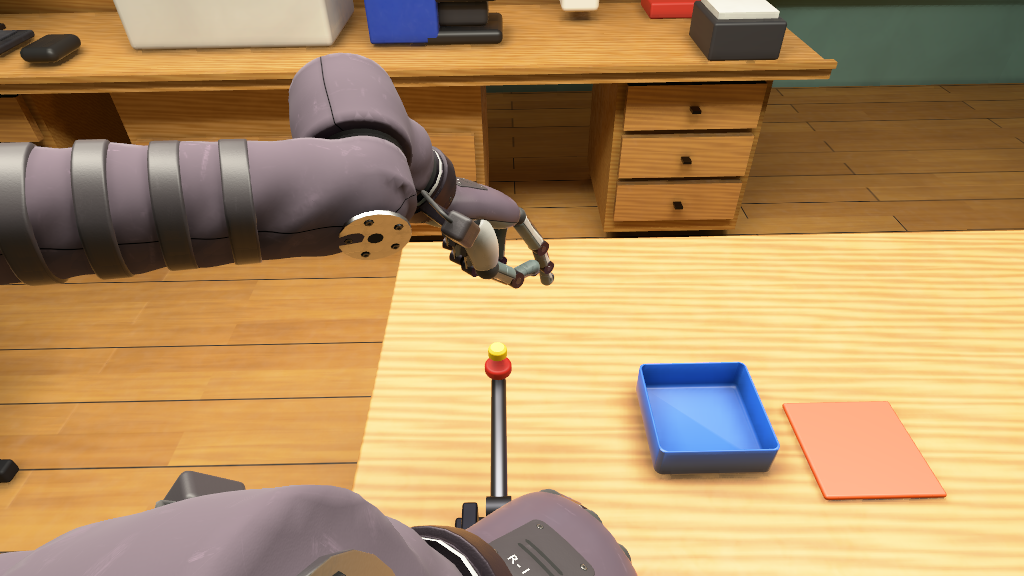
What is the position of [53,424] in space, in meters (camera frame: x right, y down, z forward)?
(-1.369, 0.407, 1.831)

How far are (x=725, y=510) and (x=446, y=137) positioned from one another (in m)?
1.713

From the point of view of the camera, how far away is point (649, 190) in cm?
232.4

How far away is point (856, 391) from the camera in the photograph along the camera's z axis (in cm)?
88.5

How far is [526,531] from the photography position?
25.5cm

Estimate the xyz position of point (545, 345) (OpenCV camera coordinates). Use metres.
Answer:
(0.053, 0.091, 0.966)

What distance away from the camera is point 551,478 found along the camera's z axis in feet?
2.560

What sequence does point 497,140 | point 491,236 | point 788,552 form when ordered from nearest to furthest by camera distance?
1. point 491,236
2. point 788,552
3. point 497,140

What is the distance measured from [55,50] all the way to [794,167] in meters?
3.042

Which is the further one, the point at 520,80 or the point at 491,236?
the point at 520,80

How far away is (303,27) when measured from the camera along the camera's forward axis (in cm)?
208.4

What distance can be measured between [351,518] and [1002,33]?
478.0cm

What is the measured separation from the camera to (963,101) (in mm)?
3581

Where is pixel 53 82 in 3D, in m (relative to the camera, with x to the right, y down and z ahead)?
(-1.426, -0.639, 1.908)

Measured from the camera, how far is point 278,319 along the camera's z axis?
2.182 metres

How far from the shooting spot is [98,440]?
1784 mm

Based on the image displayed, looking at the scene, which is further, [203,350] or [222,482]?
[203,350]

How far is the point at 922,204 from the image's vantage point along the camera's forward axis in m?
2.718

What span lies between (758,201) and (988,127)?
5.369 ft

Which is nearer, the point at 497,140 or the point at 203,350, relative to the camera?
the point at 203,350

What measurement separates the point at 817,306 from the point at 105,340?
220.0cm

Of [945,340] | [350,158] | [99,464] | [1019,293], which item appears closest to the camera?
[350,158]

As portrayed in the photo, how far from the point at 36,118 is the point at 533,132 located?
7.068ft
